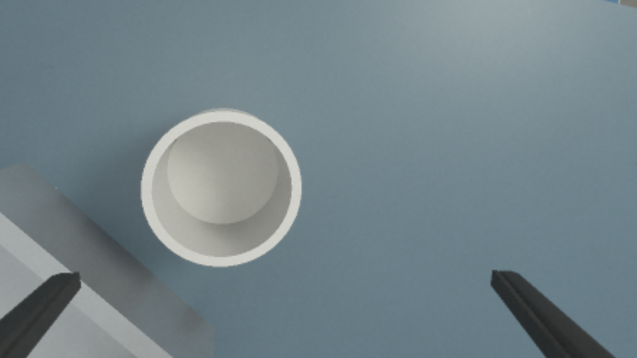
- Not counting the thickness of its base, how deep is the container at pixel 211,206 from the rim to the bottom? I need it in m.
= 0.04
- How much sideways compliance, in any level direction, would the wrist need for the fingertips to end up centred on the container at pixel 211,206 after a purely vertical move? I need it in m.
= 0.02
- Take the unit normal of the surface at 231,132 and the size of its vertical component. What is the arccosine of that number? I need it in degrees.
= 0
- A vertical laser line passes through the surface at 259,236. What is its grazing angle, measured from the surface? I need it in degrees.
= 1
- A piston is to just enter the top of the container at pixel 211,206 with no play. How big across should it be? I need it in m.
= 0.04
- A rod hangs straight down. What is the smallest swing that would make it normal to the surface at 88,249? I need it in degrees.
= 90
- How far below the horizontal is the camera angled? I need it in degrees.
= 74
